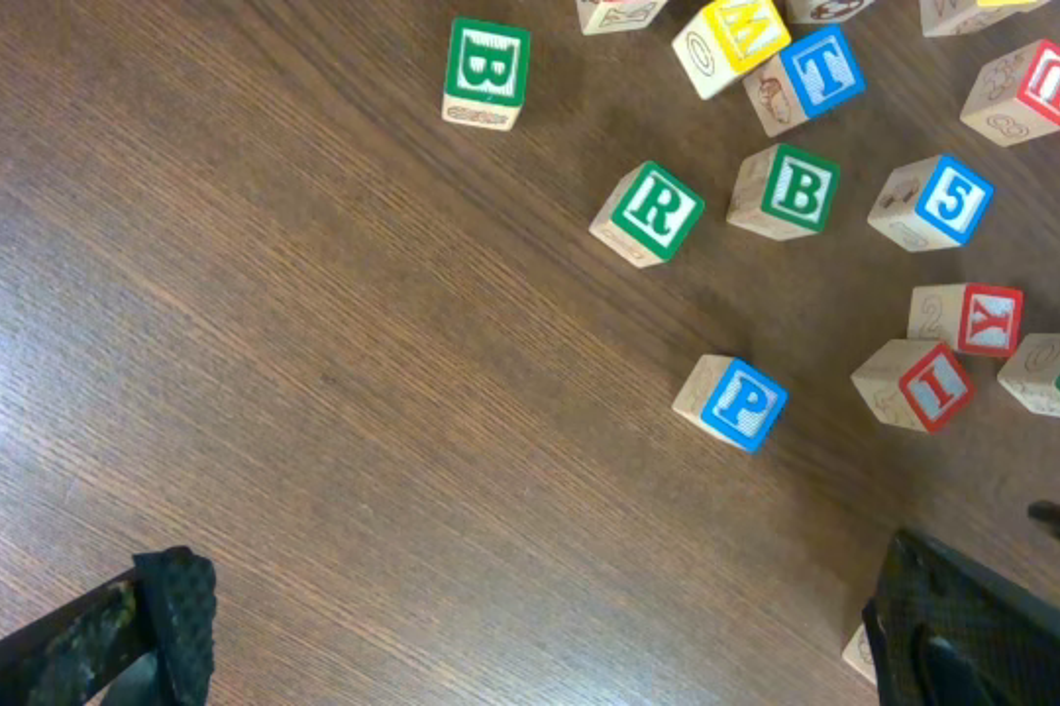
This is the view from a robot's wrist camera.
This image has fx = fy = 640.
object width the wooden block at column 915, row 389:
4.1 cm
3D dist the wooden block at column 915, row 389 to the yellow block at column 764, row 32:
16.5 cm
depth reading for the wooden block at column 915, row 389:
27.8 cm
